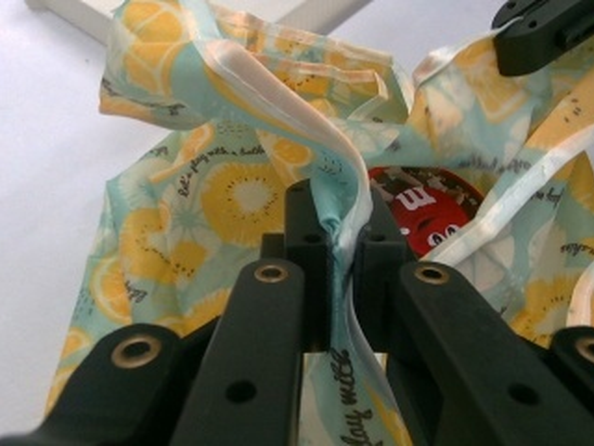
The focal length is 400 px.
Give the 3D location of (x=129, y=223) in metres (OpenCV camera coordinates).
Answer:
(-0.079, 0.000, 0.189)

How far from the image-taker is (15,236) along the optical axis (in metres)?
0.220

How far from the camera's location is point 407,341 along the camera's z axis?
0.244 feet

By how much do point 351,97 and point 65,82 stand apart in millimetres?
225

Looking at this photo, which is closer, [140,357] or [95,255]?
[140,357]

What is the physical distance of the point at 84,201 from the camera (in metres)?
0.236

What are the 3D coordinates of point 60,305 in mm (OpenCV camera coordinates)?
(-120, 42, 204)

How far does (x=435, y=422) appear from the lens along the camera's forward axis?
6.6cm

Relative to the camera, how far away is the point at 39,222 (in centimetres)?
22.6

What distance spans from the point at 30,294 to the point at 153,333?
18.1 cm

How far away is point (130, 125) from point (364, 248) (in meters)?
0.237

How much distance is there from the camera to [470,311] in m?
0.065

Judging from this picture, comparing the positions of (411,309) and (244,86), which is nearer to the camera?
(411,309)

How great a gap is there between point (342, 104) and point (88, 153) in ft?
0.570

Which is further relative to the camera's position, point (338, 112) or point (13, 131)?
point (13, 131)

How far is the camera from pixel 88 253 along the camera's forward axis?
220 mm

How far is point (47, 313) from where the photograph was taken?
0.660 feet

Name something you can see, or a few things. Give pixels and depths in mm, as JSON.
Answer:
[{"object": "red candy packet", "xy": [413, 210], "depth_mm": 163}]
